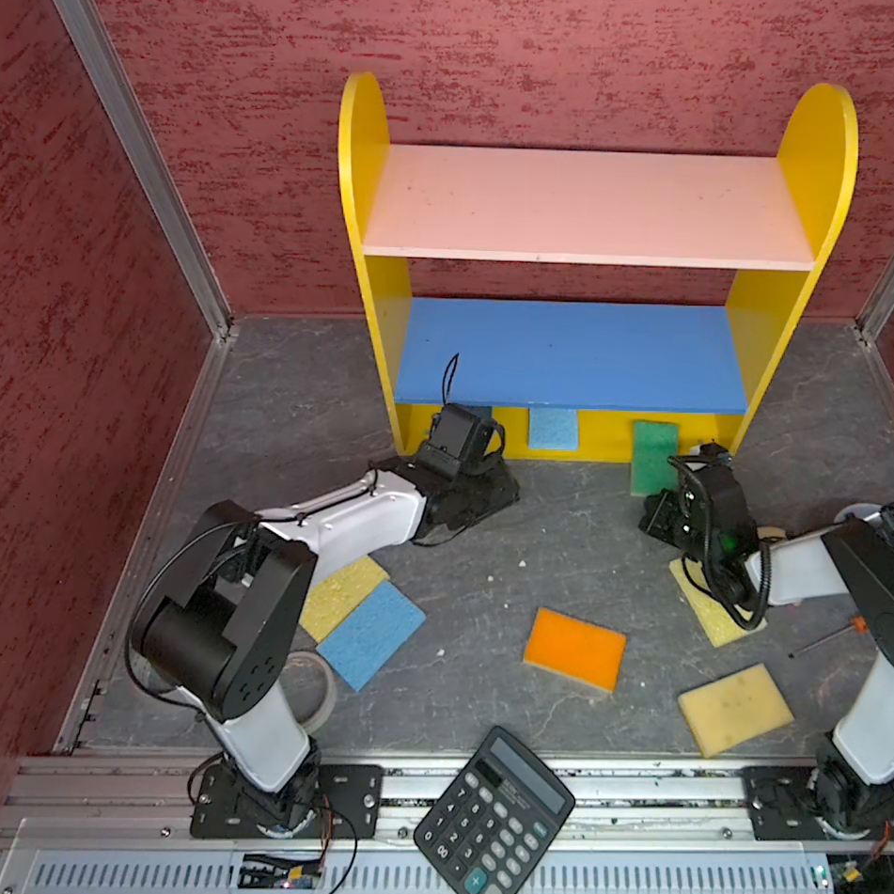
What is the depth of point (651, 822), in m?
0.743
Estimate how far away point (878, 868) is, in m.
0.724
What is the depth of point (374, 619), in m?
0.876
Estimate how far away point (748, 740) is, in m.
0.788
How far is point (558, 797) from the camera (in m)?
0.725
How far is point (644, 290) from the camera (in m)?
1.219
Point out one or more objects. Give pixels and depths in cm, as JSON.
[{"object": "yellow sponge", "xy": [725, 713], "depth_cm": 80.5}, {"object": "aluminium front rail", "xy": [612, 807], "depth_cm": 76.4}, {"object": "orange sponge", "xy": [571, 647], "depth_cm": 85.7}, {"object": "clear tape roll", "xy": [332, 690], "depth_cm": 81.7}, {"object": "black calculator", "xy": [486, 836], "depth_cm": 71.4}]
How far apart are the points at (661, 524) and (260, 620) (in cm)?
56.4
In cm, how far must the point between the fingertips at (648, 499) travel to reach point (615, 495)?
4.8
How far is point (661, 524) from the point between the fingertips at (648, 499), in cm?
10.7
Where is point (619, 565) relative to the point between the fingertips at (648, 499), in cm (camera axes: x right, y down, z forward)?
-5.0, 8.1, -6.0
